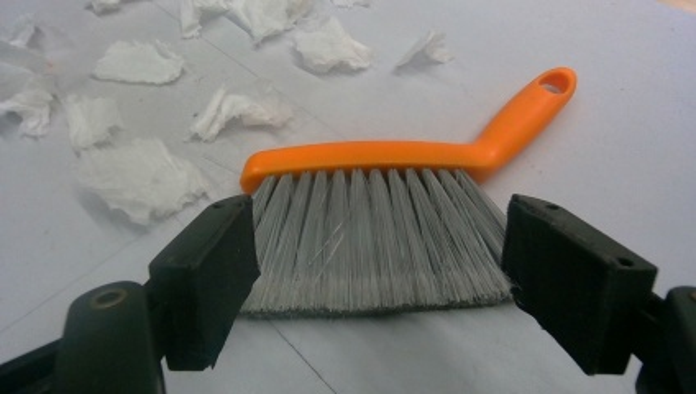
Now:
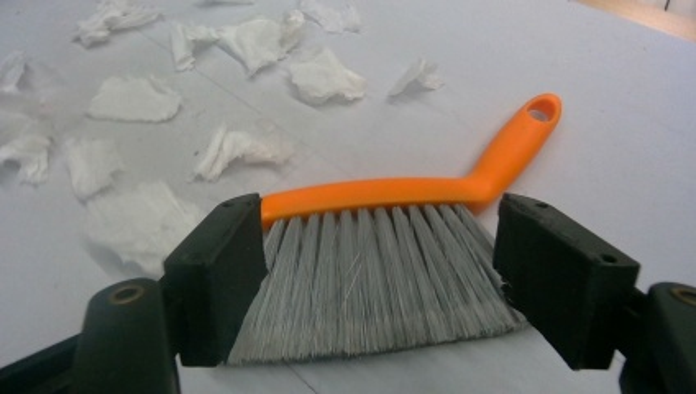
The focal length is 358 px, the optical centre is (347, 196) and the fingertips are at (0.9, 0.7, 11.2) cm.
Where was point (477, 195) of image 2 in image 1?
[479, 162]
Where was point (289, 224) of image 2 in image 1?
[280, 180]
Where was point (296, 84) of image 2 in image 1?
[300, 52]
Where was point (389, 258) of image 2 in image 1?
[381, 218]
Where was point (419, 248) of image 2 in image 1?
[414, 210]
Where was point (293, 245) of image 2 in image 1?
[282, 200]
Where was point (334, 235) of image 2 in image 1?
[324, 193]
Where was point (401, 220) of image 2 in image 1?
[396, 182]
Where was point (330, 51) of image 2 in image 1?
[337, 21]
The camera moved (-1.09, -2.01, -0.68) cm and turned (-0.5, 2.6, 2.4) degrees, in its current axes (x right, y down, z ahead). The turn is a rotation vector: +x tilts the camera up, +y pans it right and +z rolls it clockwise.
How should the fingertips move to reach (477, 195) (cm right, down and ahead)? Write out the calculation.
In image 1: (479, 162)
Lens distortion: small
Without the rotation = (479, 162) rotated by (0.5, -2.6, -2.4) degrees = (459, 154)
Shift in y = 154 - 195 = -41 px
Pixels from centre = 154 - 196 = -42 px
Depth = (focal length · move down - pixels from centre · move ahead) / shift = (358 · (-2.01) - (-42) · (-0.68)) / (-41) = (-719.58 - 28.56) / (-41) = -748.14 / (-41) = 18.2 cm
Right of the camera = (x - centre x) · depth / focal length = (477 - 347) · 18.2 / 358 = 6.6 cm
Down from the camera = (y - centre y) · depth / focal length = (195 - 196) · 18.2 / 358 = -0.1 cm
From the fingertips = (right, down, depth) - fingertips = (6.6, -0.1, 18.2) - (0.9, 0.7, 11.2) = (5.7, -0.8, 7.0) cm
Between the fingers? no
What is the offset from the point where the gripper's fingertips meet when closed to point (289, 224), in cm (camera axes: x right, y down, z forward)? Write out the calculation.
In image 1: (280, 180)
Lens distortion: small
Without the rotation = (280, 180) rotated by (0.5, -2.6, -2.4) degrees = (262, 180)
Shift in y = 180 - 224 = -44 px
Pixels from centre = 180 - 196 = -16 px
Depth = (focal length · move down - pixels from centre · move ahead) / shift = (358 · (-2.01) - (-16) · (-0.68)) / (-44) = (-719.58 - 10.88) / (-44) = -730.46 / (-44) = 16.6 cm
Right of the camera = (x - centre x) · depth / focal length = (289 - 347) · 16.6 / 358 = -2.7 cm
Down from the camera = (y - centre y) · depth / focal length = (224 - 196) · 16.6 / 358 = 1.3 cm
From the fingertips = (right, down, depth) - fingertips = (-2.7, 1.3, 16.6) - (0.9, 0.7, 11.2) = (-3.6, 0.6, 5.4) cm
Between the fingers? no
